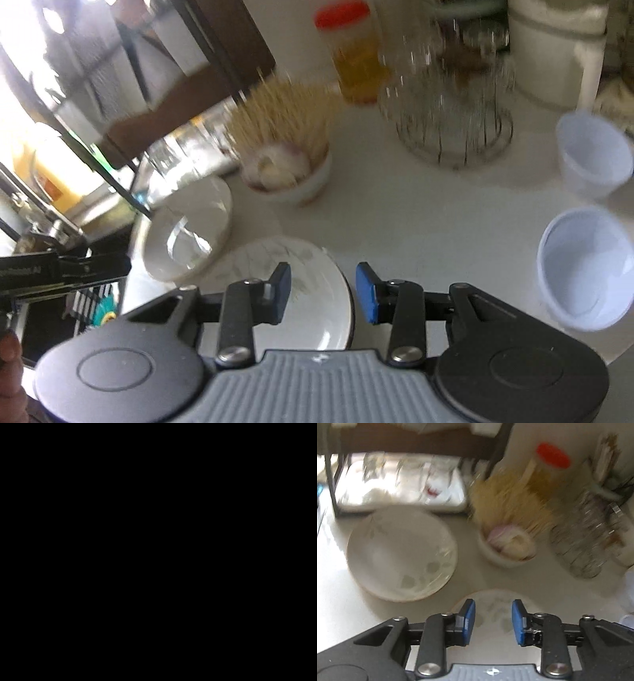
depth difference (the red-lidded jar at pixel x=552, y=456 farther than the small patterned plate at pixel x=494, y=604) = 4.0 in
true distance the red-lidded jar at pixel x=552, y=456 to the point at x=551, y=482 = 2.9 in
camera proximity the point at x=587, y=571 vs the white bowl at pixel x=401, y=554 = The white bowl at pixel x=401, y=554
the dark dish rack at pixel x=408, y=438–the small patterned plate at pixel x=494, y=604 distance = 13.0 in
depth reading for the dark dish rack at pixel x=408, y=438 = 13.5 in
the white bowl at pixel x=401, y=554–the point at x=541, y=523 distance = 10.2 in
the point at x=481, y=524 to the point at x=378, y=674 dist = 13.0 in
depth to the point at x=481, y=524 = 14.7 in
